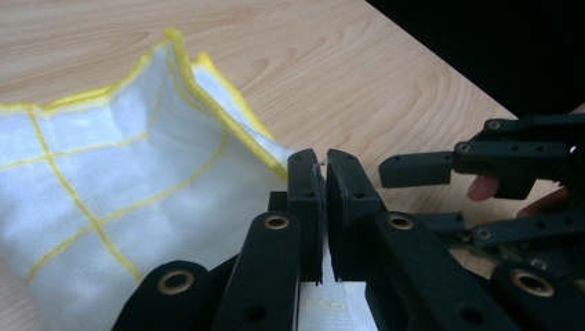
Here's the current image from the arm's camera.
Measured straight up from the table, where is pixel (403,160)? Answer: Its height is 3.8 centimeters.
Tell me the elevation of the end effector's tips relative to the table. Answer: I'd estimate 6.2 centimeters.
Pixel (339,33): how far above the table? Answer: Its height is 0.0 centimeters.
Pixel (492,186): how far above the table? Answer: It's 4.8 centimeters up.
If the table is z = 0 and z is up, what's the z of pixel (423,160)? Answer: Its height is 4.5 centimeters.
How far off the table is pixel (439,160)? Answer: Its height is 4.9 centimeters.
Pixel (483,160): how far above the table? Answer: Its height is 6.0 centimeters.
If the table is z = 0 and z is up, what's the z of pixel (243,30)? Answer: It's 0.0 centimeters up.
